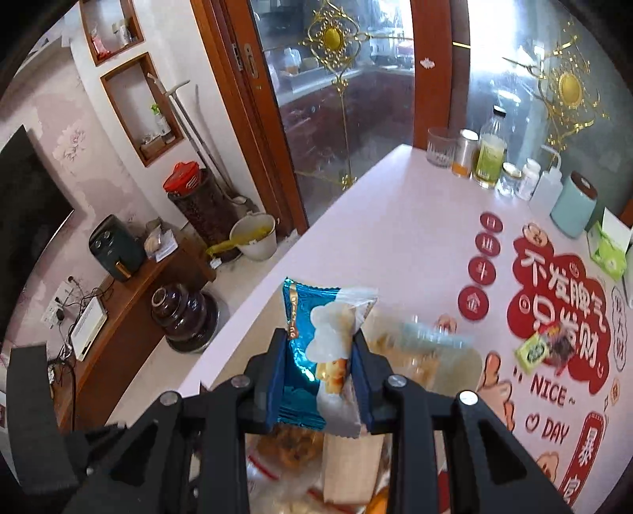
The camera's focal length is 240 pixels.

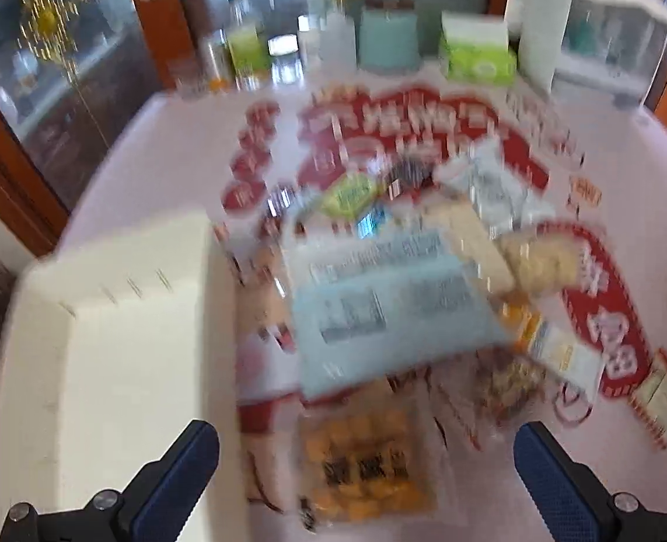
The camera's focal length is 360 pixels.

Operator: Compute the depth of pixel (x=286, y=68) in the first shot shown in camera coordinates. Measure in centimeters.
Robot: 63 cm
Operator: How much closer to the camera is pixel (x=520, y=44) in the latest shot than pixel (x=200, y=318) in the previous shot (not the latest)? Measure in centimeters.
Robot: 52 cm
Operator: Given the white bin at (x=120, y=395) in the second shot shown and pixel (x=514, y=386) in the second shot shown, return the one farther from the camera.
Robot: the white bin at (x=120, y=395) in the second shot shown
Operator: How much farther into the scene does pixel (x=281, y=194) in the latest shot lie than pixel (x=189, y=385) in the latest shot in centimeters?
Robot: 13 cm
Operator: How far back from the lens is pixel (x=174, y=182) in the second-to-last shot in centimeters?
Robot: 95 cm
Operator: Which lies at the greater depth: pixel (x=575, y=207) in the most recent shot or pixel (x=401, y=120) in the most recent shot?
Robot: pixel (x=401, y=120) in the most recent shot
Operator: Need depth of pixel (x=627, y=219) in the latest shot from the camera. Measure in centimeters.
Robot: 36 cm
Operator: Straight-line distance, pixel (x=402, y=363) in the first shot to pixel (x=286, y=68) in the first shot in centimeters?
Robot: 93 cm
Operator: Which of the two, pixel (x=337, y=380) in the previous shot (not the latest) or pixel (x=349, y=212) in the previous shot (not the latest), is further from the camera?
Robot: pixel (x=349, y=212) in the previous shot (not the latest)
